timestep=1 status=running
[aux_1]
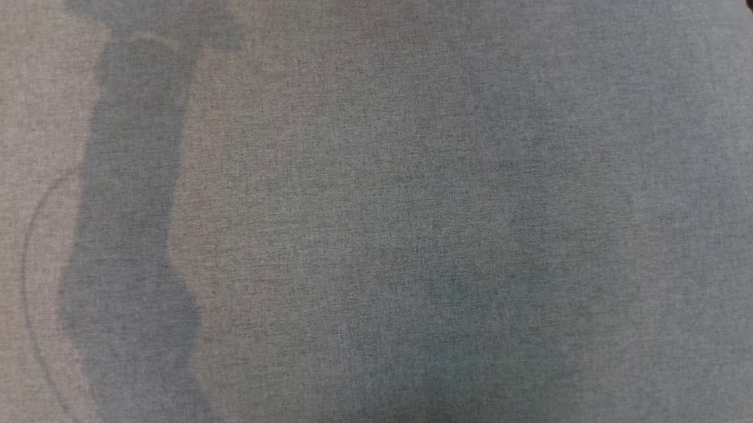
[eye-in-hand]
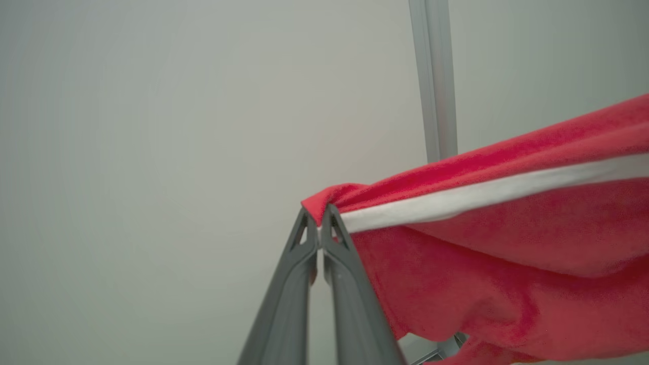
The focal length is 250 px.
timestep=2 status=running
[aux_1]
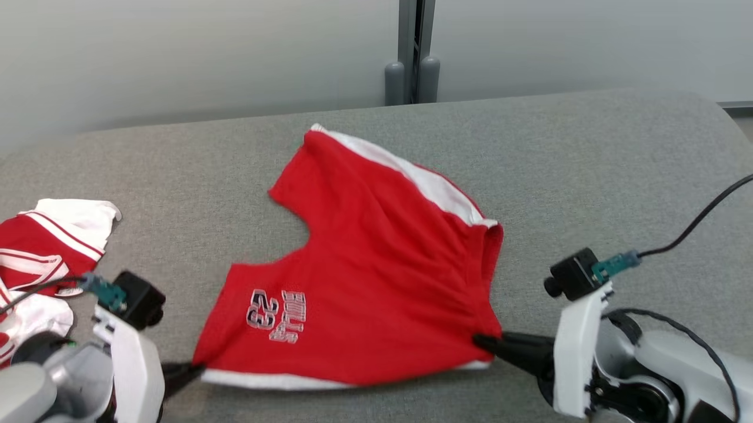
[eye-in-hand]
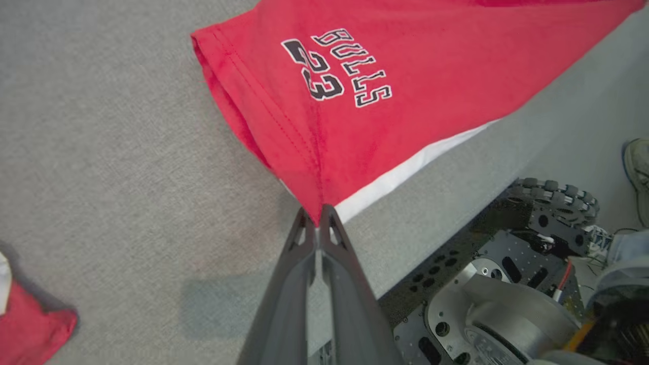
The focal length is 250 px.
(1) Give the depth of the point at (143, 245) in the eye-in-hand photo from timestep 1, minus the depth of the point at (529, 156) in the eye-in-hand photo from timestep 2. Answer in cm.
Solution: 5.7 cm
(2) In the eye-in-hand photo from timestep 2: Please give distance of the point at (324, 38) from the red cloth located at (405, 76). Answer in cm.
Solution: 6.9 cm
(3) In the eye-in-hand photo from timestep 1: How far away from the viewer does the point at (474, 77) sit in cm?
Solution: 39.4 cm
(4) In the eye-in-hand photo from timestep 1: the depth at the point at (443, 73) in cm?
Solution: 37.8 cm
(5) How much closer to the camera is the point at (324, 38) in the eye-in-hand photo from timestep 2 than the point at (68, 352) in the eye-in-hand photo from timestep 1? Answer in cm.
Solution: 11.9 cm
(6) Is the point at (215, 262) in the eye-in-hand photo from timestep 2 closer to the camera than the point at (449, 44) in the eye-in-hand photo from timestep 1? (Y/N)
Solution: Y
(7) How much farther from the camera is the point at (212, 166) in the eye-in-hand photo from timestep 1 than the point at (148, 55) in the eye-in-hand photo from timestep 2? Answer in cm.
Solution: 11.7 cm
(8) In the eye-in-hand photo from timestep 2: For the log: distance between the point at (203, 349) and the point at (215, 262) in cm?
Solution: 5.9 cm
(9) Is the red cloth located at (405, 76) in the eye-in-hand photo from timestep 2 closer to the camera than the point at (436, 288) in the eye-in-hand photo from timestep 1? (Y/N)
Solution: N
